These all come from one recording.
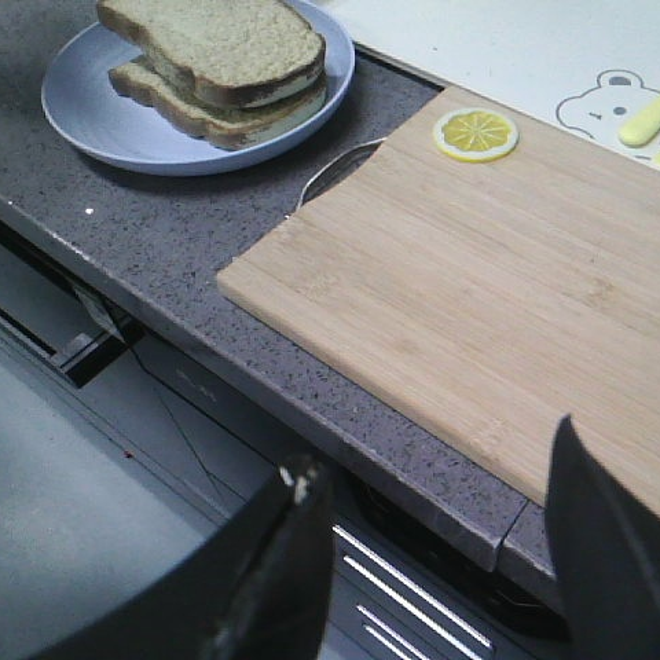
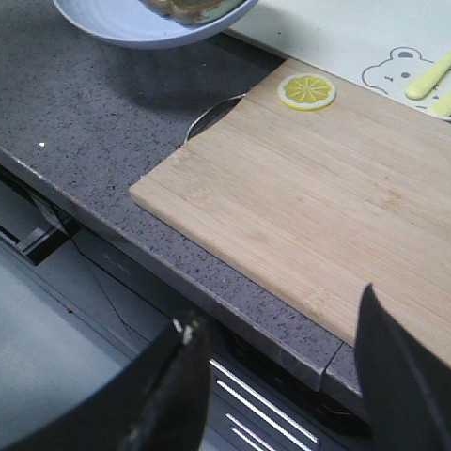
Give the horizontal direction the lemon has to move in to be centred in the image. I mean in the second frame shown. left
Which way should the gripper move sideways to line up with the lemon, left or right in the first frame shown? right
